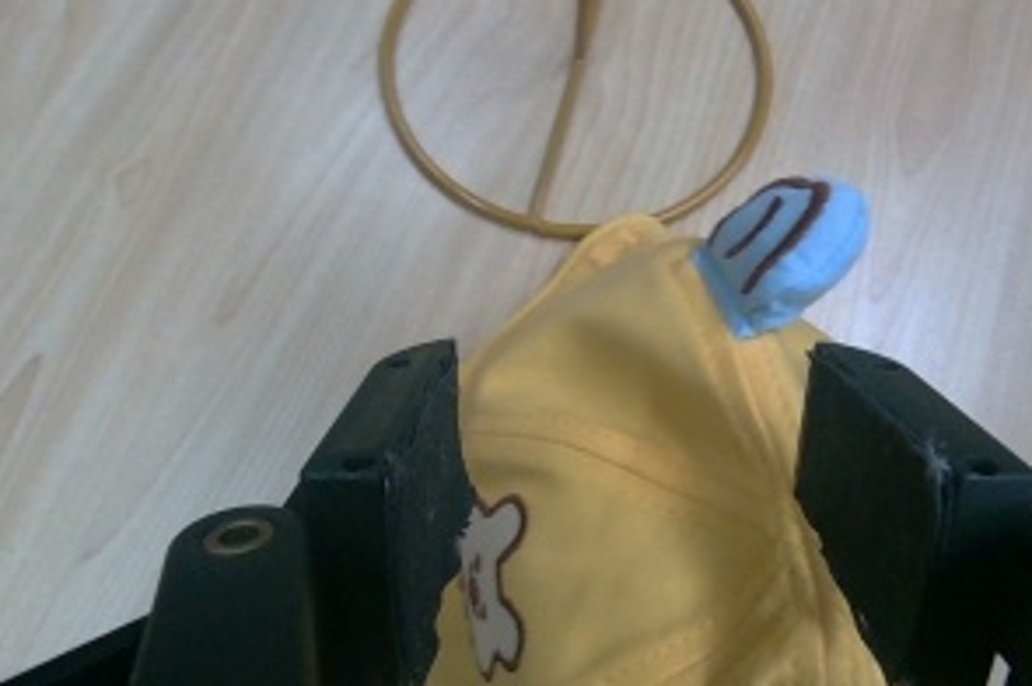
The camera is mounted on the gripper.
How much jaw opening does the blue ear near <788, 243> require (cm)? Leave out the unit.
3.6
